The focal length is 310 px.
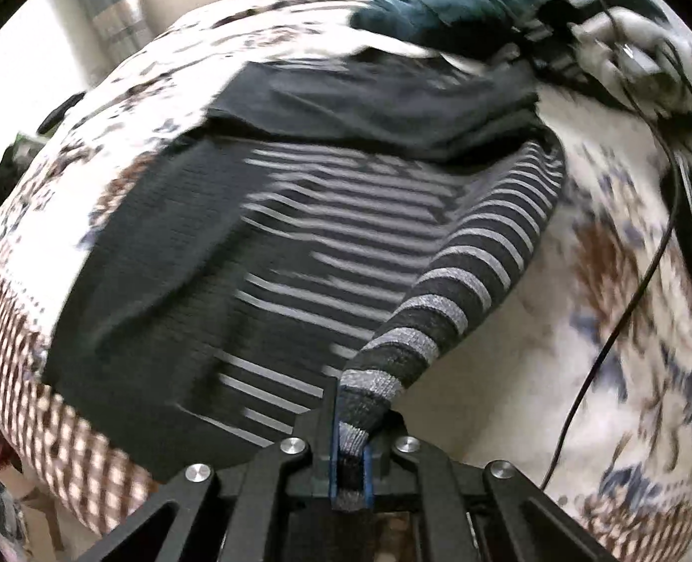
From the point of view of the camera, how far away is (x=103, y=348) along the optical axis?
0.22 meters

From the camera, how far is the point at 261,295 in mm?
242

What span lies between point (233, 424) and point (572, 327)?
0.953ft

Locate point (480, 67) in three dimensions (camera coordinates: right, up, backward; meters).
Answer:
(0.231, 0.378, -0.402)

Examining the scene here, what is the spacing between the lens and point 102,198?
0.33 m

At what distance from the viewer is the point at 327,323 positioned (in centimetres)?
22.8

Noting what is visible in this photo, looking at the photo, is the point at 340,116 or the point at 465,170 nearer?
the point at 465,170

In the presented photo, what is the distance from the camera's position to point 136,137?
0.39 m

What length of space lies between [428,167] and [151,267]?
0.981ft

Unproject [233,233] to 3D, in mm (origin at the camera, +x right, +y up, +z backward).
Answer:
(-104, 45, -271)

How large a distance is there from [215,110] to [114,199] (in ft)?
0.61

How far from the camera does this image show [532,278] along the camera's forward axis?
0.24 metres

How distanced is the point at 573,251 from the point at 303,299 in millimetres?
266

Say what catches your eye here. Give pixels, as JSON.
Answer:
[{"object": "floral blanket", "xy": [633, 365]}, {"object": "black cable", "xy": [642, 289]}]

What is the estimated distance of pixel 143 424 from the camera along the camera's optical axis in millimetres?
193

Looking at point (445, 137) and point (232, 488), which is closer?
point (232, 488)

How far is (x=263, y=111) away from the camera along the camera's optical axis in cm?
36.2

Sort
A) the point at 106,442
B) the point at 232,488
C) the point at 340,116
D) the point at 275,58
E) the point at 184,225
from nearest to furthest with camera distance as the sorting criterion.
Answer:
1. the point at 232,488
2. the point at 106,442
3. the point at 184,225
4. the point at 340,116
5. the point at 275,58
